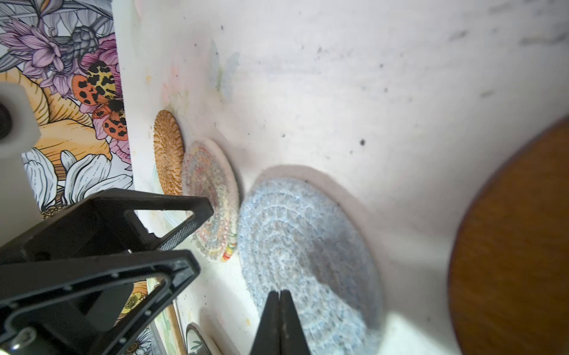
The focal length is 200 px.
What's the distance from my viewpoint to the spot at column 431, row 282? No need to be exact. Close to 70 mm.
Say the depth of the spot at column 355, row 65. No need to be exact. About 78 mm from the camera.
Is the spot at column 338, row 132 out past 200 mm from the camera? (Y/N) N
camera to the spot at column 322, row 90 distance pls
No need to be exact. Around 90 mm.
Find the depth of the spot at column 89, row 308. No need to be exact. That's 117 mm.
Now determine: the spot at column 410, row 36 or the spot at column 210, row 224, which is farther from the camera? The spot at column 210, row 224 is deeper.
